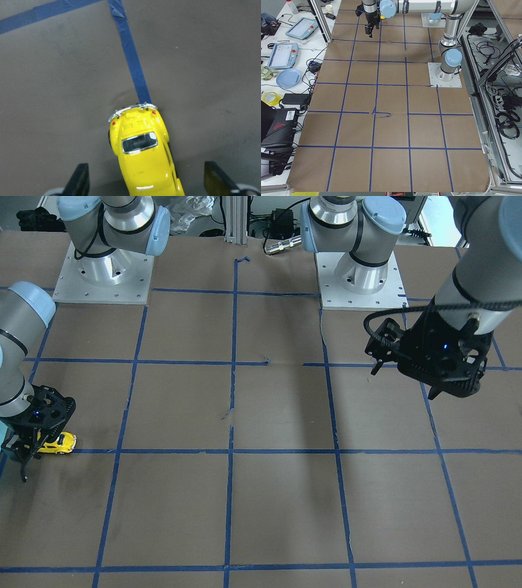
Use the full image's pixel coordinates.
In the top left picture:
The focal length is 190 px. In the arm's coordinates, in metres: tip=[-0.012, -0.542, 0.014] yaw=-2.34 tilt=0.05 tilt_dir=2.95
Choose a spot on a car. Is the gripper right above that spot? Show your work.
Car: pixel (142, 159)
Where the gripper would land: (145, 166)
Error right in the image ≈ -0.004 m
Error up in the image ≈ 0.017 m
Image right, in the arm's axes = (cos(yaw), sin(yaw)) = (cos(-2.34), sin(-2.34)) = (-0.696, -0.718)
Image up, in the arm's axes = (-sin(yaw), cos(yaw)) = (0.718, -0.696)
Move = error right * image right + error up * image up = -0.004 * (-0.696, -0.718) + 0.017 * (0.718, -0.696) = (0.015, -0.009) m
New position = tip + move = (-0.012, -0.542) + (0.015, -0.009) = (0.003, -0.551) m
Distance to move = sqrt(0.015^2 + (-0.009)^2) = 0.017 m
Lined up (within 0.02 m)? 0.017 < 0.02, so yes
